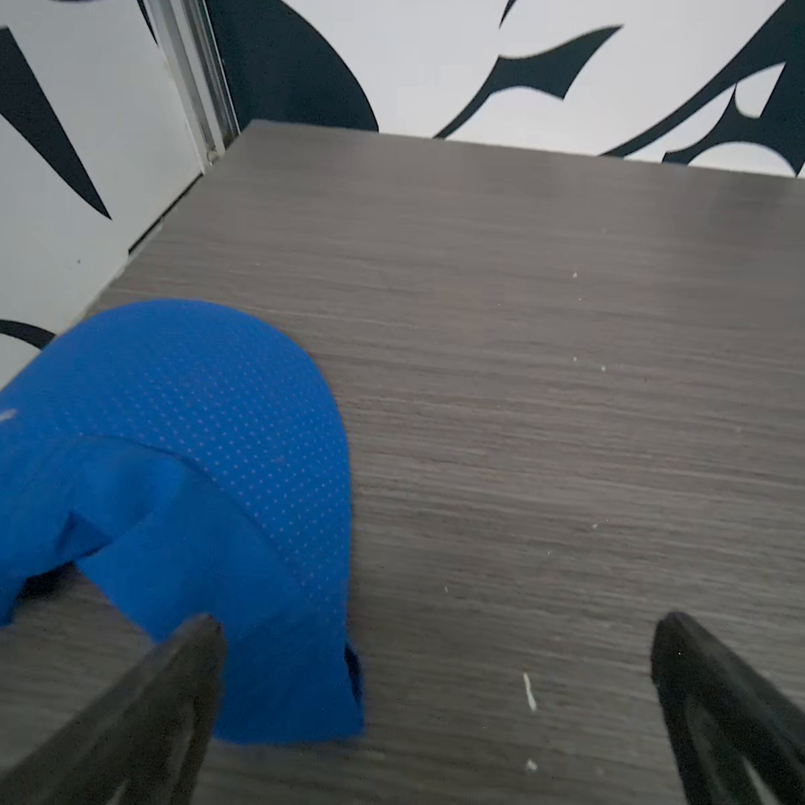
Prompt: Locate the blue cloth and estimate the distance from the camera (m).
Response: x=192, y=431, 0.159 m

